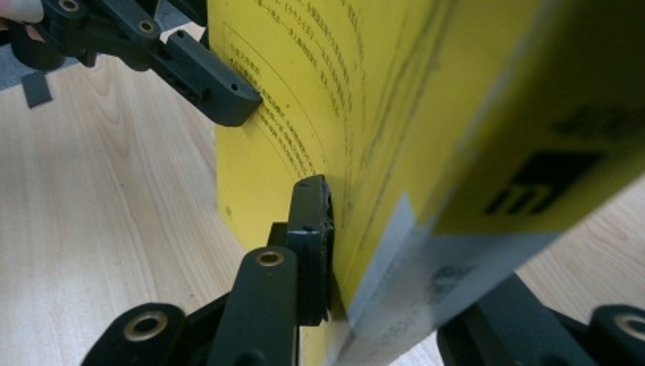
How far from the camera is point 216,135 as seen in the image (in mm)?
210

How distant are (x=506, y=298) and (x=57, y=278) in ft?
0.924

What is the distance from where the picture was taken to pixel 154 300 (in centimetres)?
22.7

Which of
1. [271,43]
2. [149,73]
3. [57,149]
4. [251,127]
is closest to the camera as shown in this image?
[271,43]

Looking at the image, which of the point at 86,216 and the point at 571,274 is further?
the point at 86,216

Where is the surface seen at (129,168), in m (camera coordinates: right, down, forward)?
(-0.157, -0.012, 0.278)

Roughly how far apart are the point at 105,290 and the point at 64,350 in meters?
0.039

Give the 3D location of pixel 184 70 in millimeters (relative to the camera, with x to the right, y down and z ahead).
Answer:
(-53, -43, 131)

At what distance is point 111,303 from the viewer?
8.92 inches

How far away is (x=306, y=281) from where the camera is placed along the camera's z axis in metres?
0.078

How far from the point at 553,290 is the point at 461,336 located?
0.204 m

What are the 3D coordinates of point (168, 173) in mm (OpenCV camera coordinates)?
(-123, -8, 275)

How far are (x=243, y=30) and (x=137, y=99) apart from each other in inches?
8.78

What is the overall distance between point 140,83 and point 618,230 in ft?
1.346

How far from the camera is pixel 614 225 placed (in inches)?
9.49

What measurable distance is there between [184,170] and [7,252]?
135 mm

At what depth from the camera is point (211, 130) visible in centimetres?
29.3

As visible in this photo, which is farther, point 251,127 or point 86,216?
point 86,216

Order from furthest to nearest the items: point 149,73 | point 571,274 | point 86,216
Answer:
1. point 149,73
2. point 86,216
3. point 571,274

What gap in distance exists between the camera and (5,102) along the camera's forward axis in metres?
0.318

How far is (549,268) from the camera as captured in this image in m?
0.228

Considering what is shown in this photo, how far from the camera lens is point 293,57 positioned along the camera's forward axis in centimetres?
12.0
